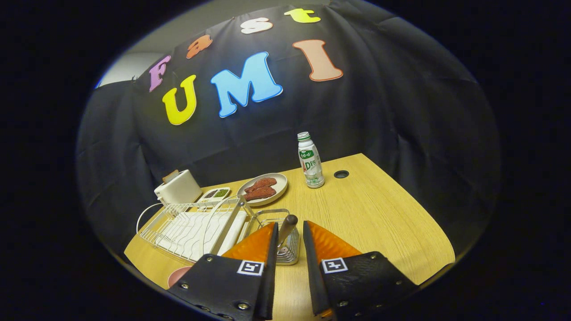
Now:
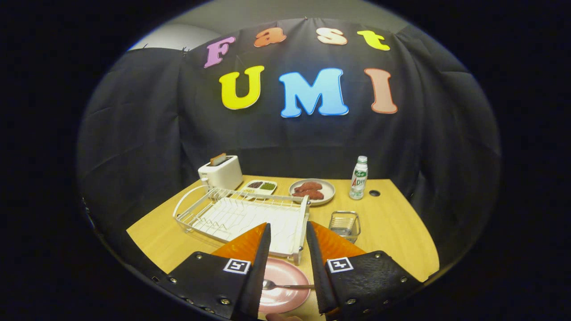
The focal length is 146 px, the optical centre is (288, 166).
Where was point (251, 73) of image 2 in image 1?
[186, 85]
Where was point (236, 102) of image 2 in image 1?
[179, 116]
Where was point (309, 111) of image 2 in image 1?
[244, 103]
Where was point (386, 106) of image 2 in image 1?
[328, 73]
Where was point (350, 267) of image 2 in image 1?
on the gripper
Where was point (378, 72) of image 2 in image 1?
[308, 42]
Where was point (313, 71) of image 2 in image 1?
[240, 63]
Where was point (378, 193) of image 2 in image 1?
[346, 174]
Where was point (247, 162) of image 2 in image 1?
[204, 173]
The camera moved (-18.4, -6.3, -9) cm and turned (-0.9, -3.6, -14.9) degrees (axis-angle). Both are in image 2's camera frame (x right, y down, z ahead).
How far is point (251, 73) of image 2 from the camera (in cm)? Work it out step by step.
In image 1: (186, 85)
Lens distortion: too large to triangulate
Depth: about 68.5 cm
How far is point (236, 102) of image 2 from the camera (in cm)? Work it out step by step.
In image 1: (179, 116)
Lens distortion: too large to triangulate
Depth: about 76.5 cm
